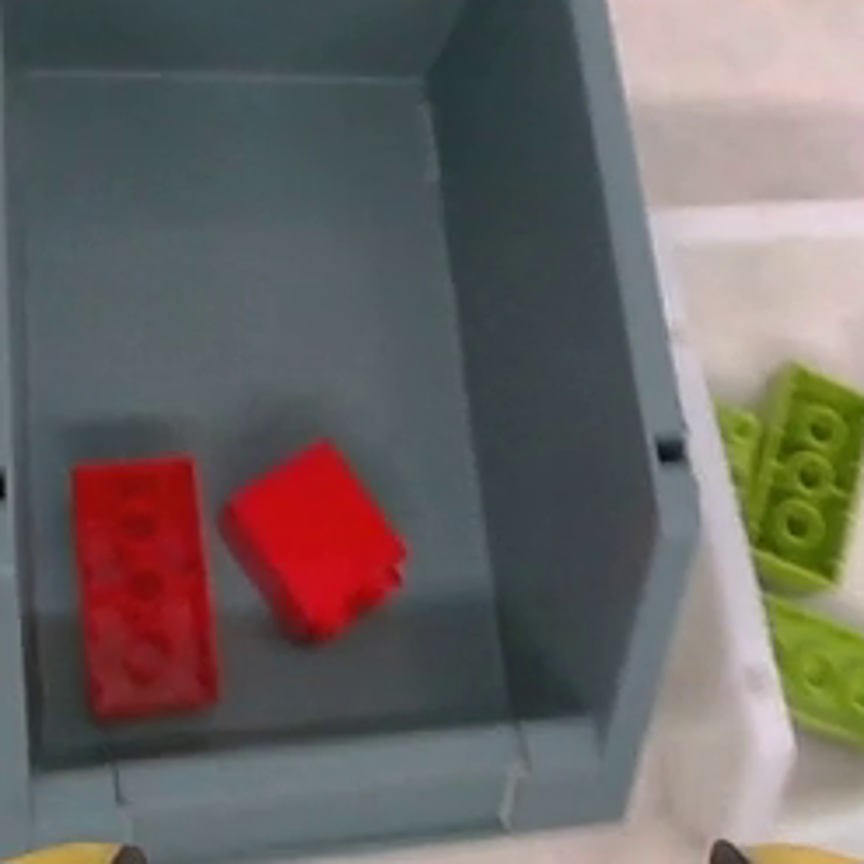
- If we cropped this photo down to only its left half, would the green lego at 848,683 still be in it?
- no
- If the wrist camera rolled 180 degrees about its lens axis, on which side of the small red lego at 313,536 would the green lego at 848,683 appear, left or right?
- left
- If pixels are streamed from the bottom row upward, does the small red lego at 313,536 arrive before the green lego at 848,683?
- no
